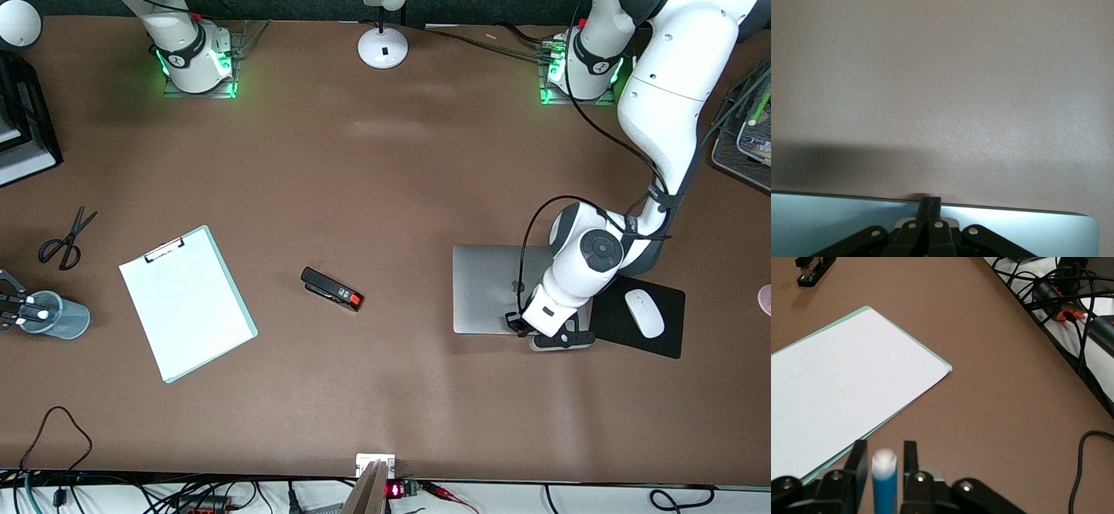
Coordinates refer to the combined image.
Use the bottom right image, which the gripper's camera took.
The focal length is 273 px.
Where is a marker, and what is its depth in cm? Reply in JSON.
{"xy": [884, 487], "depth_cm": 15.0}
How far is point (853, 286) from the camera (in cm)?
57.6
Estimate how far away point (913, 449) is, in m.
0.147
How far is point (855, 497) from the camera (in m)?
0.125
